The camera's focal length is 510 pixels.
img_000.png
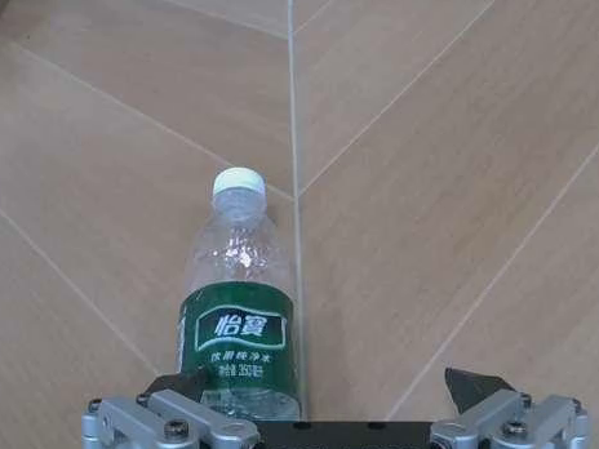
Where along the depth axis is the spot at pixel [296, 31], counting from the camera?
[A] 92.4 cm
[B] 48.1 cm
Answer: B
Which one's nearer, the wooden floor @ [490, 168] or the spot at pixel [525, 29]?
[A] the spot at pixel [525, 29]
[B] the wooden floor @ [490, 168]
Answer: B
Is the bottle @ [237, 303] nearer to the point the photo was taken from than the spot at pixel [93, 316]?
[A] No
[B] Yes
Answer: B
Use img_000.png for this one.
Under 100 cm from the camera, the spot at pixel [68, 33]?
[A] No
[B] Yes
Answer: B
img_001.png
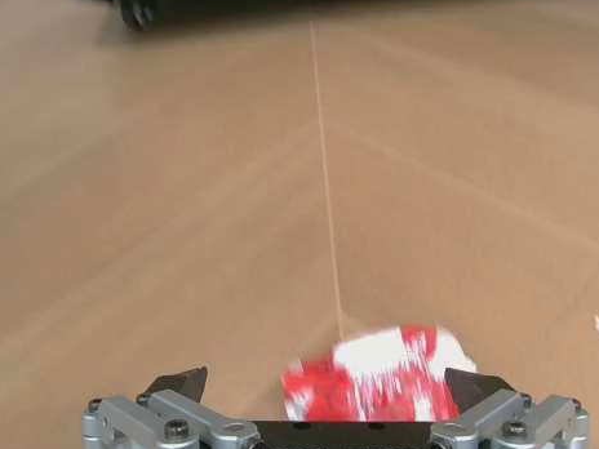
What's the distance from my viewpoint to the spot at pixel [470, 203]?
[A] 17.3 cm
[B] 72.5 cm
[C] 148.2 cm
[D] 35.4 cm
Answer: D
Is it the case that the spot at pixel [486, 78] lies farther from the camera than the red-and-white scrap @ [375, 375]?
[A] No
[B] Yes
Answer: B
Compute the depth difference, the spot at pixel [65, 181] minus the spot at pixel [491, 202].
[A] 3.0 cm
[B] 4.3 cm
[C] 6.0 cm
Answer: C
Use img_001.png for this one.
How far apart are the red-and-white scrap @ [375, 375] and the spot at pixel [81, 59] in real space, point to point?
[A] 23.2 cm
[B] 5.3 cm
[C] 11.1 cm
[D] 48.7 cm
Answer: D
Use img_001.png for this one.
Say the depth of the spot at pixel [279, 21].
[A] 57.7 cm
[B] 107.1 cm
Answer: A
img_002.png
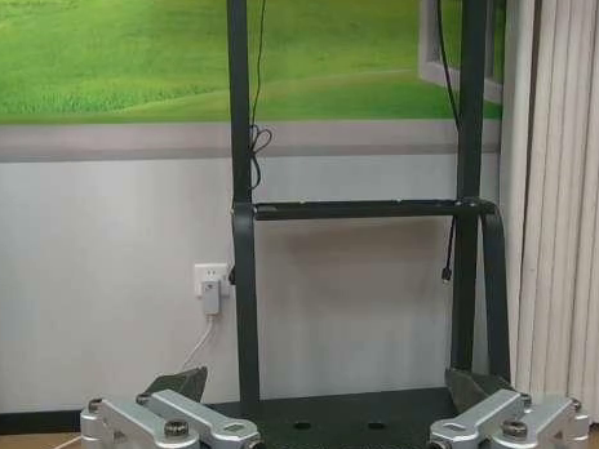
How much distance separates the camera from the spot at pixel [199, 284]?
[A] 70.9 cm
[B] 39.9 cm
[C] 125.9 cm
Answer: C
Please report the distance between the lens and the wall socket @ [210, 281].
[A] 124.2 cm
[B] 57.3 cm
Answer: A
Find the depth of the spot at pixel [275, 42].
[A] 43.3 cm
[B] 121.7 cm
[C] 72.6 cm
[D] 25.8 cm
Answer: B
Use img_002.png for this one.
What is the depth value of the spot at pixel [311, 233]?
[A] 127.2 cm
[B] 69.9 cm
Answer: A
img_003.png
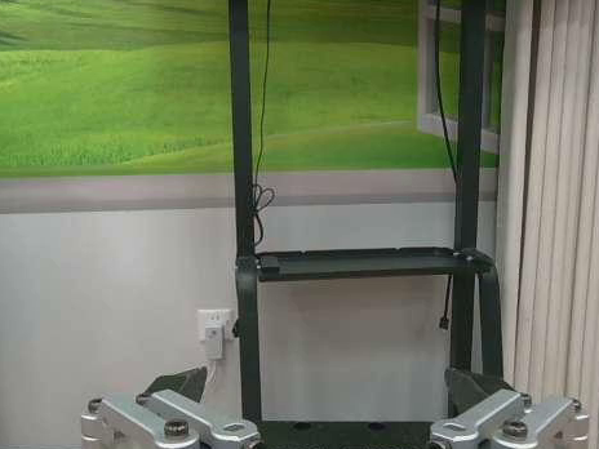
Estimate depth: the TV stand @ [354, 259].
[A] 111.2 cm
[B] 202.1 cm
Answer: A
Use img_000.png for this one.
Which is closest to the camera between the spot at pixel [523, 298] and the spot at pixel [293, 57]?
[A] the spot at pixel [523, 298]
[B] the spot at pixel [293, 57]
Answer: A
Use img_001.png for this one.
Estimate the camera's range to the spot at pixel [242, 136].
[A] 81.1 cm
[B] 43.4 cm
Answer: B
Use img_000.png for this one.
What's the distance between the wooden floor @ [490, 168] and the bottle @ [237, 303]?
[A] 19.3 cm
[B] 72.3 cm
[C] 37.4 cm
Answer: A
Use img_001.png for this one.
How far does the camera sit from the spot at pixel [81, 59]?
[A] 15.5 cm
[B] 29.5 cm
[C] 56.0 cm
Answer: C
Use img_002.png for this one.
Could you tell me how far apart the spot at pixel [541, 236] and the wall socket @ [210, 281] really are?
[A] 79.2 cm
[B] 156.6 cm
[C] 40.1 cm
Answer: A
